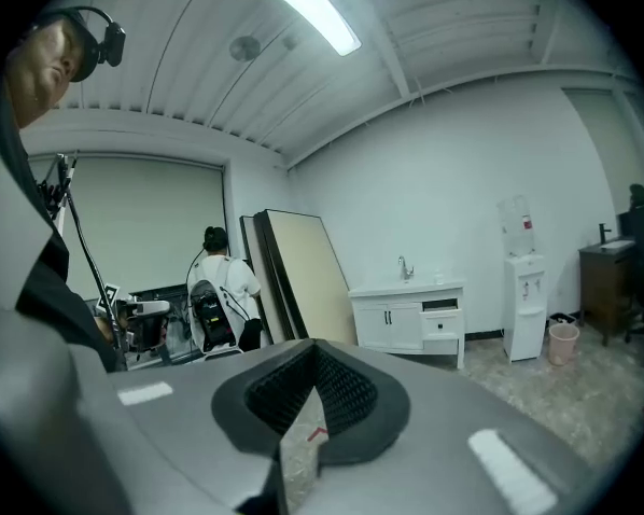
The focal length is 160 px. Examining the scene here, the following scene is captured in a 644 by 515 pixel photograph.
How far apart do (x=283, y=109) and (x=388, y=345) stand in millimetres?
2849

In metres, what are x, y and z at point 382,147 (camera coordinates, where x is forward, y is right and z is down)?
(1.744, 0.760, -1.369)

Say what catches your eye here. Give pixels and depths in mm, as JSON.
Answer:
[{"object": "open drawer", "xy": [443, 323], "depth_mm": 969}]

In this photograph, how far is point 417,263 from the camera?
5.461 ft

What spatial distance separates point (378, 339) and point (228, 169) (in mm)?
2628

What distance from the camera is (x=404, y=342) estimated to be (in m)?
1.329

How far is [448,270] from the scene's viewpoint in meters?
1.475

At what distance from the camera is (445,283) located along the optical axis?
1.108 metres

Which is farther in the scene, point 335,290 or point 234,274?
point 335,290

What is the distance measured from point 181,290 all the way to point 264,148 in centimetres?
222.3

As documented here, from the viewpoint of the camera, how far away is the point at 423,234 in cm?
160.2

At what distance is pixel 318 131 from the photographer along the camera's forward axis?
2.017 meters

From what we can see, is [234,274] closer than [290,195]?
Yes

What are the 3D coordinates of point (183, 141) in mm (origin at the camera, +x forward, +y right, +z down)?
(1222, -1504, -1283)

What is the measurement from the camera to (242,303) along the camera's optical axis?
107.2cm

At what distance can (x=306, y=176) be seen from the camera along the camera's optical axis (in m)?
2.466

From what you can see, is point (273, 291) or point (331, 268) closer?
point (273, 291)

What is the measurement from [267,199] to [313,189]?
727 mm
